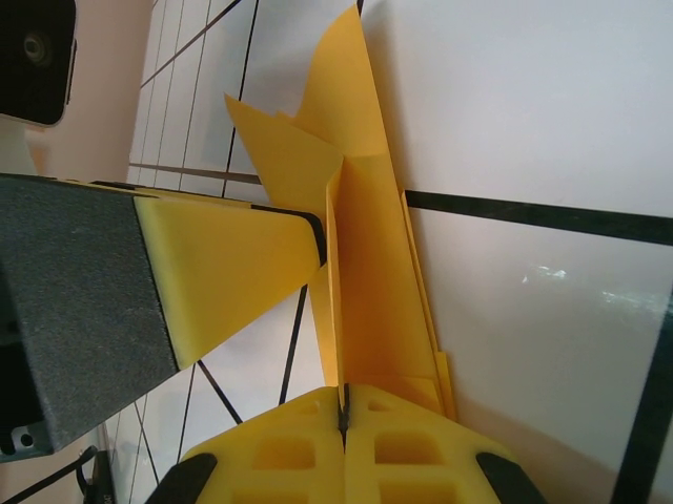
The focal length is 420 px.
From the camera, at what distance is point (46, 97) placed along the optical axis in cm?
12.7

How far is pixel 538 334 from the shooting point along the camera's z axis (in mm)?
73

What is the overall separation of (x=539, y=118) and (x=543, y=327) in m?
0.038

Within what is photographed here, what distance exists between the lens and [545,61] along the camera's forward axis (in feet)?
0.253

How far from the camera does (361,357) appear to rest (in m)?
0.105

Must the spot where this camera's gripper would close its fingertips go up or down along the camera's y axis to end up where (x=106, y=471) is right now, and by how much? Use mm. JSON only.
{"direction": "down", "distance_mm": 185}

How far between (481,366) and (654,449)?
2.9 centimetres

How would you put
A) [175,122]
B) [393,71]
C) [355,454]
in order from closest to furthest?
1. [355,454]
2. [393,71]
3. [175,122]

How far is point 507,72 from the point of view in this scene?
8.3 centimetres

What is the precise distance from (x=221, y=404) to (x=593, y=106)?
7.15 inches

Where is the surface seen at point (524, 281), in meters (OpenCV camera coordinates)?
(0.035, 0.005, 0.076)

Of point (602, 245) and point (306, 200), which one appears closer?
point (602, 245)

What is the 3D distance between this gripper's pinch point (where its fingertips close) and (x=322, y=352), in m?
0.033

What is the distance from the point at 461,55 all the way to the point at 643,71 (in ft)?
0.131

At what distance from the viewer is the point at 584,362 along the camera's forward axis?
66 mm

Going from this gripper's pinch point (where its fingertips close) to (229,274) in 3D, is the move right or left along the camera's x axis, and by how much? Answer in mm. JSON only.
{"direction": "left", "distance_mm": 25}

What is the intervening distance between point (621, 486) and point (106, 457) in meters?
0.509

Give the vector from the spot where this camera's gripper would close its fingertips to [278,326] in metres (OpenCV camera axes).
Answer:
(-0.023, -0.009, 0.060)

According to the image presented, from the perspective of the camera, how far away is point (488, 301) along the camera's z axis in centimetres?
8.2

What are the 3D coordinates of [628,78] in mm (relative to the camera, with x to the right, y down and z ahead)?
(46, -28, 65)

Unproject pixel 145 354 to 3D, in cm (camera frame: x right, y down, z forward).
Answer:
(-3.9, 2.0, 8.4)

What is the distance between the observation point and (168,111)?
36.6 cm

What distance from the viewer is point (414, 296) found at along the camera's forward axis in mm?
95

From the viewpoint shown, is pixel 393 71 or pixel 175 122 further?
pixel 175 122

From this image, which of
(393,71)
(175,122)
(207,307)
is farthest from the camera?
(175,122)

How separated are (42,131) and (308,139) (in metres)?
0.553
